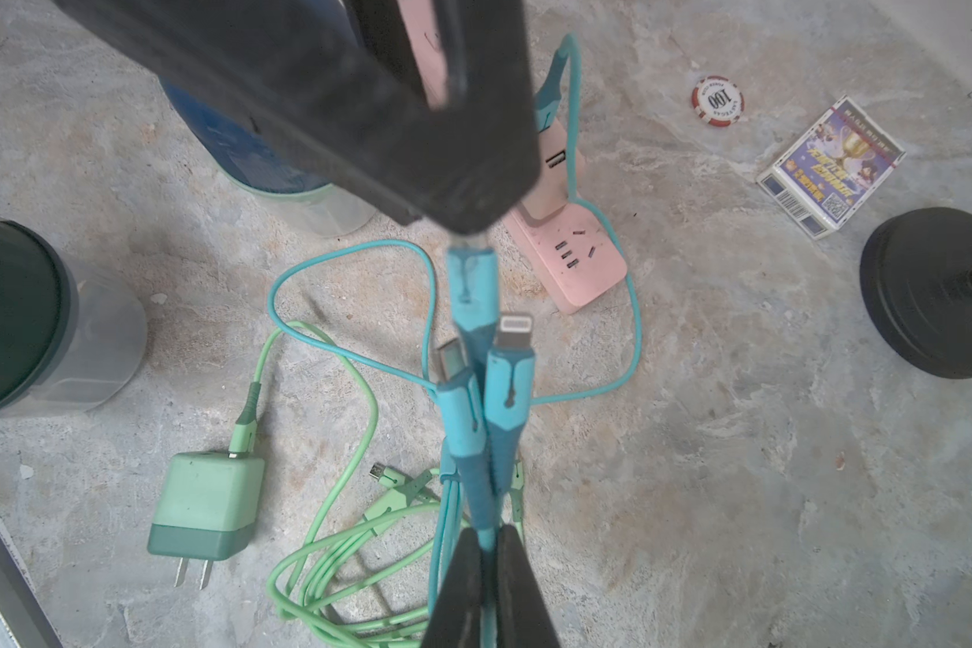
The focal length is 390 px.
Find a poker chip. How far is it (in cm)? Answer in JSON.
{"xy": [717, 95], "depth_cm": 30.3}
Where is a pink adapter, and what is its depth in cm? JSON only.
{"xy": [558, 235], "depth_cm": 24.2}
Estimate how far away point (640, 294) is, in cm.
26.9
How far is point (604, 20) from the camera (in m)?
0.31
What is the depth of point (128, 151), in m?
0.26
